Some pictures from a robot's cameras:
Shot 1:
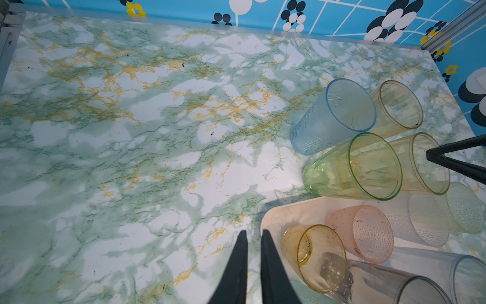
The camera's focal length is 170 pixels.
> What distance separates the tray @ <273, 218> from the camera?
Judging by eye, the tray @ <273, 218> is 30 cm from the camera.
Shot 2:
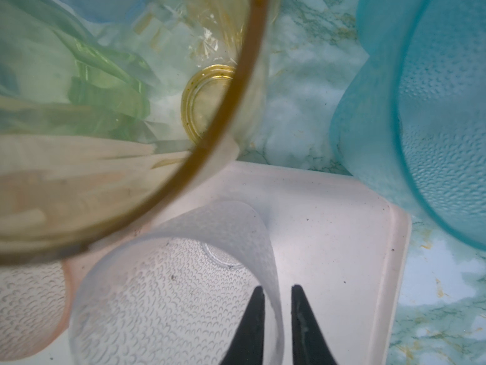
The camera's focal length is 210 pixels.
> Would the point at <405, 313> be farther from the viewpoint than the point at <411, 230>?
yes
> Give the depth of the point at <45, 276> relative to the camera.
The camera's distance to the point at <45, 276> comes out to 11 cm.
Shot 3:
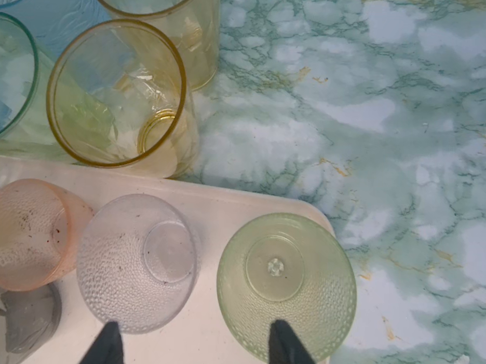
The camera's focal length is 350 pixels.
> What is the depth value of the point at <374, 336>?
The photo places the point at <374, 336> at a depth of 30 cm.
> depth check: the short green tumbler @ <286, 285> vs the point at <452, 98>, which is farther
In this photo, of the short green tumbler @ <286, 285> and the point at <452, 98>, the more distant one is the point at <452, 98>.
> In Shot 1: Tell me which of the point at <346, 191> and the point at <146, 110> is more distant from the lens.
Seen from the camera, of the point at <346, 191> and the point at <146, 110> the further one is the point at <146, 110>.
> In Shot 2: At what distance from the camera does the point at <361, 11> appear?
The z-distance from the camera to the point at <361, 11> is 14 cm.
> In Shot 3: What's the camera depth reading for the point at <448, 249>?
Relative to the camera, the point at <448, 249> sits at a depth of 31 cm.
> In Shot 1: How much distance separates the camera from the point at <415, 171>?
The depth of the point at <415, 171> is 23 cm.
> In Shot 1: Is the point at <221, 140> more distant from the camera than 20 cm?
yes
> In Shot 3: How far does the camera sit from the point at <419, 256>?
The estimated depth of the point at <419, 256> from the camera is 31 cm.
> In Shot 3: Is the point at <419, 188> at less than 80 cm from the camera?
yes
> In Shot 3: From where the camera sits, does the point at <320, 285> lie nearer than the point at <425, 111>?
yes
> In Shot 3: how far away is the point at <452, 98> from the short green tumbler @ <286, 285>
The short green tumbler @ <286, 285> and the point at <452, 98> are 23 cm apart.
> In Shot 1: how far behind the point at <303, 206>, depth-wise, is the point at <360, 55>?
With the point at <303, 206> set to zero depth, the point at <360, 55> sits at 19 cm.
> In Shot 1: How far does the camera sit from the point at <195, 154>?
Judging by eye, the point at <195, 154> is 31 cm from the camera.
